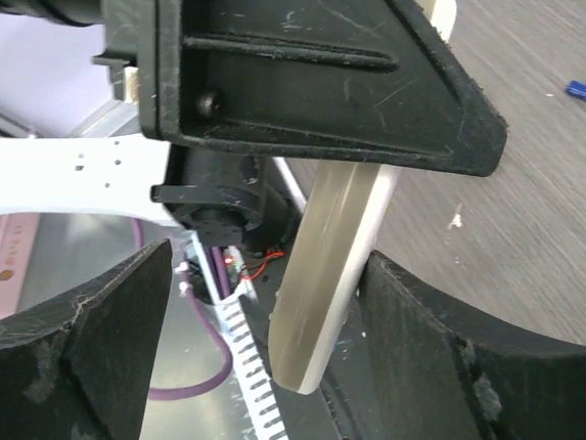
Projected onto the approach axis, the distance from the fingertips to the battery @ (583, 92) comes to 20 centimetres.
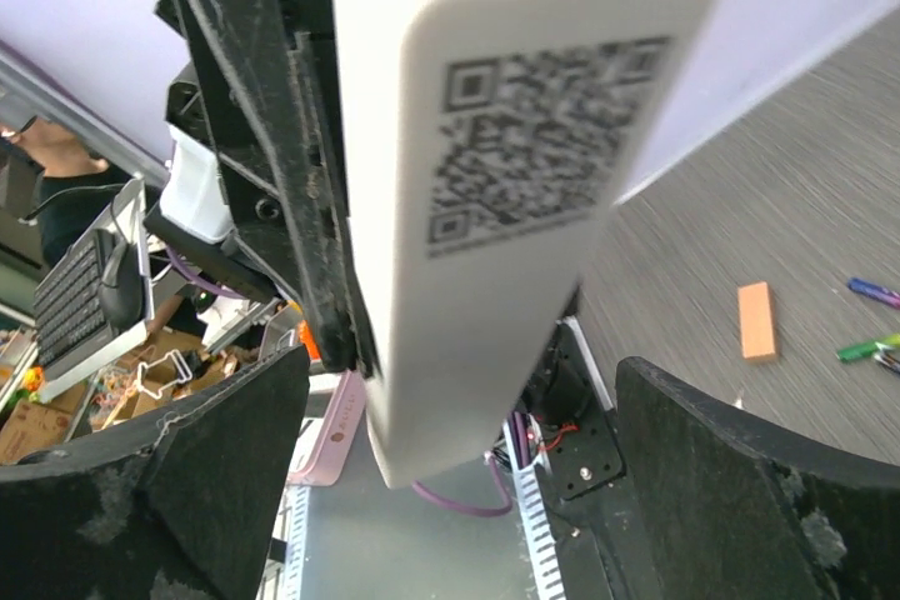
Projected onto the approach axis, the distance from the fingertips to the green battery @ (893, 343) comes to 15 centimetres.
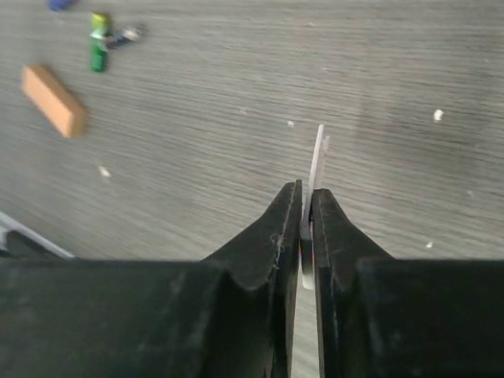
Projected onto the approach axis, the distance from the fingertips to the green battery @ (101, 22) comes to 17 centimetres.
